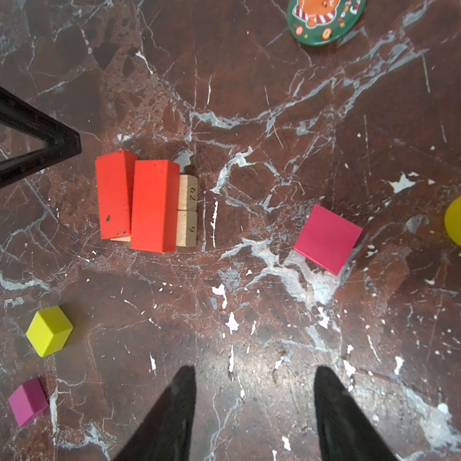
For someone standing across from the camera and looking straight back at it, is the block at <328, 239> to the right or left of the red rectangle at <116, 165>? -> left
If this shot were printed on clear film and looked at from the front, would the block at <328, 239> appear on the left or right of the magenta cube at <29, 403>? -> right
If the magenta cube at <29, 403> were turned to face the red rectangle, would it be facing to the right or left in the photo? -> right
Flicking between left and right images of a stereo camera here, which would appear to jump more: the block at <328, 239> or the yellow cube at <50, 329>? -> the block
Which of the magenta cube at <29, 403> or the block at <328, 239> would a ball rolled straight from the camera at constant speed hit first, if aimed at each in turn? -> the block
